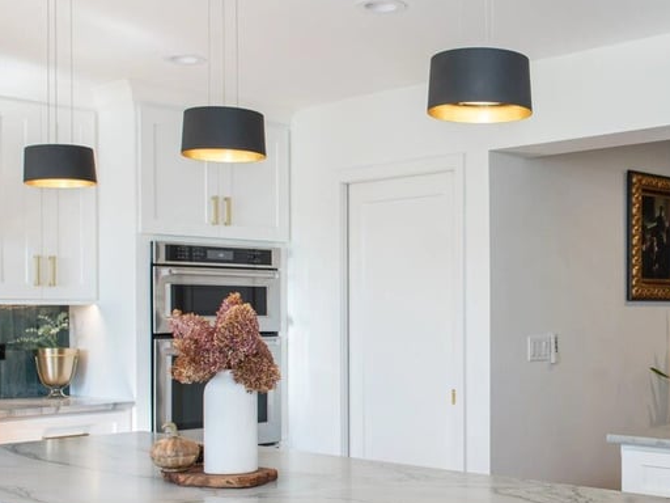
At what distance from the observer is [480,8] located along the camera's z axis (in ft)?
12.4

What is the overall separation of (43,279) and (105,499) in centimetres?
295

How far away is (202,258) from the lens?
5.34 metres

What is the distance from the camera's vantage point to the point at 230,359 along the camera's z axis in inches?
96.8

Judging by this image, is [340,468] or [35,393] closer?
[340,468]

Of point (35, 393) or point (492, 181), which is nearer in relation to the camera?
point (492, 181)

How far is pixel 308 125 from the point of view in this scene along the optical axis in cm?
565

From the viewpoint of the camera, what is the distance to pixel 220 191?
5.42 metres

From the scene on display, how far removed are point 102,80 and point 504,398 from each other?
241 cm

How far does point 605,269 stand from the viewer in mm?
5257

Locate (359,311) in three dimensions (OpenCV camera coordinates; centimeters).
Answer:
(13, 30, 533)

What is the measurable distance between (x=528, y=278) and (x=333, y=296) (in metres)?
1.08

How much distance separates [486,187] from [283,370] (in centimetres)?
165

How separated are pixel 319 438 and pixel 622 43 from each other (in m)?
2.55

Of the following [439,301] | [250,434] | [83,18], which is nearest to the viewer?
[250,434]

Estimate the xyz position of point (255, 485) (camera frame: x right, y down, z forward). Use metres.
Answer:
(-0.19, 0.56, 2.50)

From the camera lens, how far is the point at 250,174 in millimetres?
5550

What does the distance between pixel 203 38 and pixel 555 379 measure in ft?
7.24

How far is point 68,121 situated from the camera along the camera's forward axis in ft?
17.5

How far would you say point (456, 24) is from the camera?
13.1 ft

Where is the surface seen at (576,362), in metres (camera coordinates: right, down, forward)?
(1.19, 0.54, 5.02)

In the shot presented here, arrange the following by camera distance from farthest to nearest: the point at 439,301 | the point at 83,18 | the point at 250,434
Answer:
the point at 439,301 > the point at 83,18 > the point at 250,434
